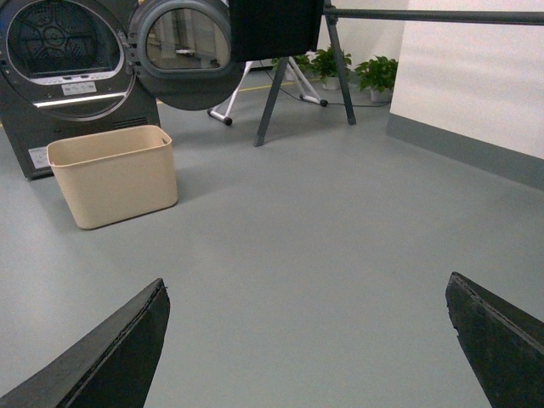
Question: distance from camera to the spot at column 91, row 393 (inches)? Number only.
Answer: 2.5

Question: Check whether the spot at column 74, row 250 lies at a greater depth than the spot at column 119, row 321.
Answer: yes

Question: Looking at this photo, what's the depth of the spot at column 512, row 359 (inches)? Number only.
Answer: 3.0

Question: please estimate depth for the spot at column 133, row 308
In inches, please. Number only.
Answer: 3.3

